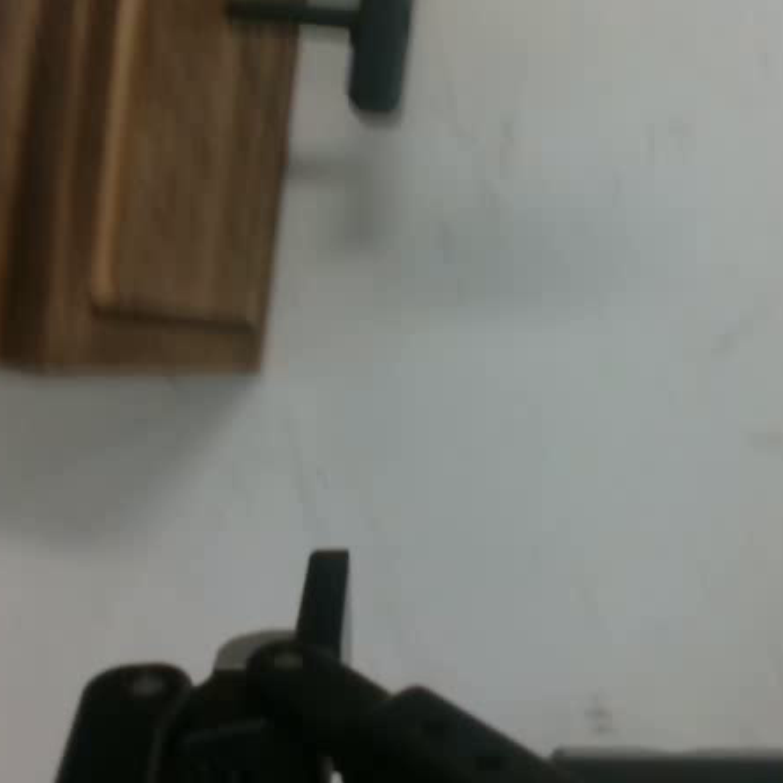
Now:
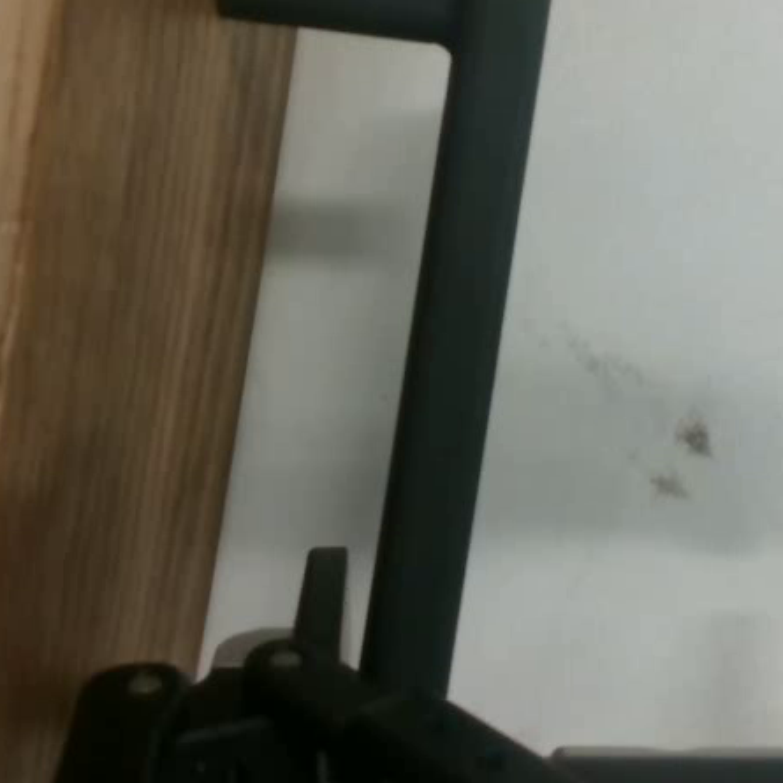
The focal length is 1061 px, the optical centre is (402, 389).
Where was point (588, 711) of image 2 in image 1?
[551, 105]
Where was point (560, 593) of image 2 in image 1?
[534, 33]
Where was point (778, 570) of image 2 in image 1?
[672, 1]
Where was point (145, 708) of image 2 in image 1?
on the gripper
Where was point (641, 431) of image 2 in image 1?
out of view
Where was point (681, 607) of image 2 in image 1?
[611, 32]
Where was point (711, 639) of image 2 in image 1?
[629, 50]
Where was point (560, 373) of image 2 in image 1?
out of view
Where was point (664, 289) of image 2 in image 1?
out of view
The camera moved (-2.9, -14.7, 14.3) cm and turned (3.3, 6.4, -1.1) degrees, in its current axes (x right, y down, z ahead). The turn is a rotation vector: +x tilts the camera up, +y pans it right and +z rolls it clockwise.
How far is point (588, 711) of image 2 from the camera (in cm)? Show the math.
In image 1: (551, 105)
Lens distortion: small
Corrected for the turn = (551, 105) rotated by (-3.3, -6.4, 1.1) degrees = (435, 174)
Shift in y = 174 − 711 = -537 px
Pixels from centre = 174 − 389 = -215 px
Depth = (focal length × move down − pixels from centre × move ahead) ÷ shift = (1061 × (-14.7) − (-215) × 14.3) ÷ (-537) = (-15596.7 − (-3074.5)) ÷ (-537) = -12522.2 ÷ (-537) = 23.3 cm
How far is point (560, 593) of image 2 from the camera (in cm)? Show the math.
In image 1: (534, 33)
Lens distortion: small
Corrected for the turn = (534, 33) rotated by (-3.3, -6.4, 1.1) degrees = (420, 104)
Shift in y = 104 − 593 = -489 px
Pixels from centre = 104 − 389 = -285 px
Depth = (focal length × move down − pixels from centre × move ahead) ÷ shift = (1061 × (-14.7) − (-285) × 14.3) ÷ (-489) = (-15596.7 − (-4075.5)) ÷ (-489) = -11521.2 ÷ (-489) = 23.6 cm
